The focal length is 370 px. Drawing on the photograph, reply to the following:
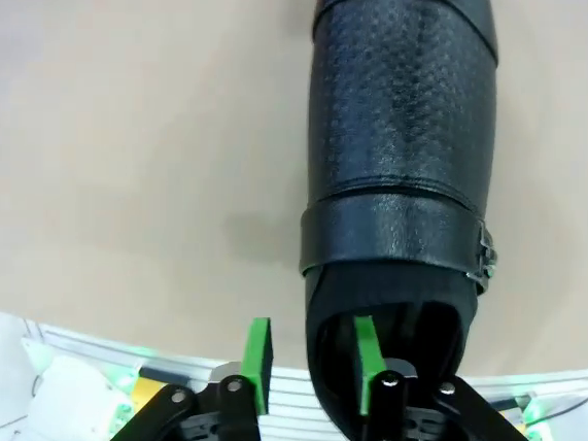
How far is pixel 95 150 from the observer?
0.202 meters

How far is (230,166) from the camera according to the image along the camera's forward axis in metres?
0.200

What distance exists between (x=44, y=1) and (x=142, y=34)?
79mm

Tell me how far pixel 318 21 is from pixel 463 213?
0.284ft

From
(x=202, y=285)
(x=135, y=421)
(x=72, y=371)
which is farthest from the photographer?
(x=72, y=371)

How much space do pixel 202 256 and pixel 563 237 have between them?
0.233 meters

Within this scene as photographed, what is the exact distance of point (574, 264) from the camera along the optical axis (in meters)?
0.205

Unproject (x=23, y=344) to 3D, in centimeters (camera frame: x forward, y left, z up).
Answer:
(49.7, 46.6, -20.6)

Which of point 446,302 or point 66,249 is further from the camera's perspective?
point 66,249

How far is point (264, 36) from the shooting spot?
0.168 metres

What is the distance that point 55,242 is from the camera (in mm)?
236

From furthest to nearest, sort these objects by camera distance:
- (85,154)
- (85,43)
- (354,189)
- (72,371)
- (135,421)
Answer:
(72,371) → (85,154) → (85,43) → (354,189) → (135,421)

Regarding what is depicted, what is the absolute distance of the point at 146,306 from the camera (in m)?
0.252

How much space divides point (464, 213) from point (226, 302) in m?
0.175

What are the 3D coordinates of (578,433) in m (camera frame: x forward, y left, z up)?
(0.388, -0.438, -0.326)

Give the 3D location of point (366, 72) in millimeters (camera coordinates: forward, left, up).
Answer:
(113, -23, 48)

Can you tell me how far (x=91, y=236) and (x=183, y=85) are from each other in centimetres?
12.3

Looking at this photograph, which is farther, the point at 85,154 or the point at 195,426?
the point at 85,154

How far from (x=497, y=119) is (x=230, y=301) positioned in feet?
0.644

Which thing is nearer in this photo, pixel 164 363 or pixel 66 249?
pixel 66 249

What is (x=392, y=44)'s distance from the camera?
4.33 inches

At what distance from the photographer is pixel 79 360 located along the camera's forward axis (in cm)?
48.5

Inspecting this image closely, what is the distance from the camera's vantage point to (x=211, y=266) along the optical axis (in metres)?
0.230
